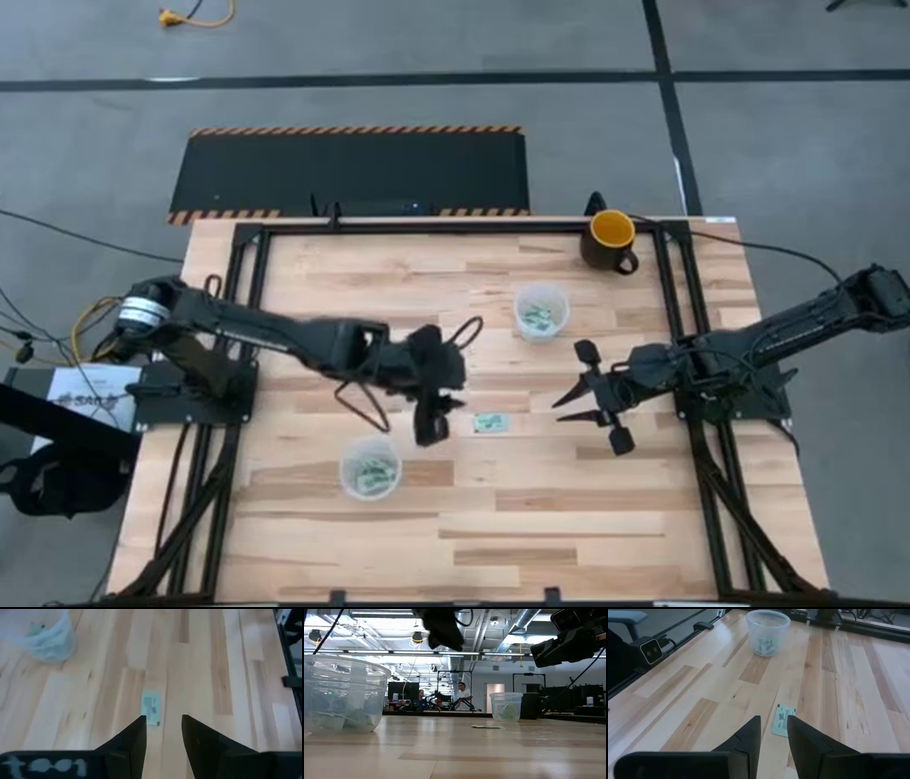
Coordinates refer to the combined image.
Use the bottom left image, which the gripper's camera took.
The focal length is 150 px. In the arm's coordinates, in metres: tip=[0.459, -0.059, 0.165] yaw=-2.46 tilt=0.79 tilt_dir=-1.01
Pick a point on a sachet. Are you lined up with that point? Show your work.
Sachet: at (152, 707)
Where the gripper would land, going straight down: (146, 747)
Offset right in the image ≈ 0.008 m
Offset up in the image ≈ 0.068 m
Image right, in the arm's axes = (cos(yaw), sin(yaw)) = (cos(-2.46), sin(-2.46)) = (-0.777, -0.630)
Image up, in the arm's axes = (-sin(yaw), cos(yaw)) = (0.630, -0.777)
Move = offset right × image right + offset up × image up = 0.008 × (-0.777, -0.630) + 0.068 × (0.630, -0.777) = (0.037, -0.058) m
New position = tip + move = (0.459, -0.059) + (0.037, -0.058) = (0.496, -0.117) m
Length of the move = √(0.037² + (-0.058)²) = 0.069 m
Lined up (within 0.02 m)? 0.069 ≥ 0.02, so no
